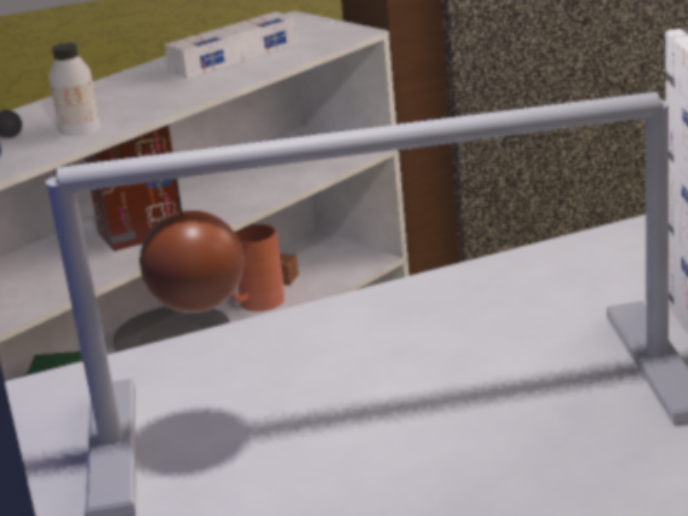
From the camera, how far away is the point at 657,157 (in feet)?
3.203

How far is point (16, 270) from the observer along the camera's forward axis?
2.010 meters

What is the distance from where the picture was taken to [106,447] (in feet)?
3.323

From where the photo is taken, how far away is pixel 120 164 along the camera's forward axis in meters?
0.937

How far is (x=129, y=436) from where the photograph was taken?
1022 millimetres

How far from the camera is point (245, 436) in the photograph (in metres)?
1.029

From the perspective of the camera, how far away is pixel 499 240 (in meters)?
2.648

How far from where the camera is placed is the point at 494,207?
2617 mm

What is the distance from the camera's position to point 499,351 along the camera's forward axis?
109.8cm
